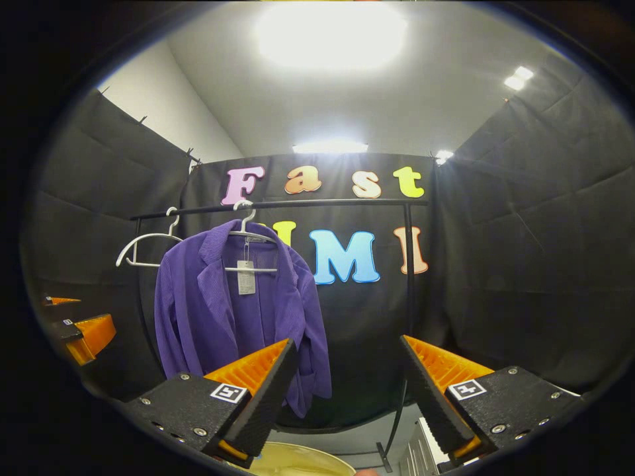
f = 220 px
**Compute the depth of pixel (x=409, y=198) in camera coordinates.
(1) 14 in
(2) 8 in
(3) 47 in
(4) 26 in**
(3)

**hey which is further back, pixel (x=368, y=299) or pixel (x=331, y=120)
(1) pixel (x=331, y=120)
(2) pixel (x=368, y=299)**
(1)

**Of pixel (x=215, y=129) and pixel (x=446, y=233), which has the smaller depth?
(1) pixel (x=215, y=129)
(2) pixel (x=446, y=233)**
(2)

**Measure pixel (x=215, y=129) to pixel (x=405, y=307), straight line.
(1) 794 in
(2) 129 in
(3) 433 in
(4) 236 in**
(2)

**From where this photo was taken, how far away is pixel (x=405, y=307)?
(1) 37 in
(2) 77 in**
(1)

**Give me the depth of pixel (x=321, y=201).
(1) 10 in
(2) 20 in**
(2)

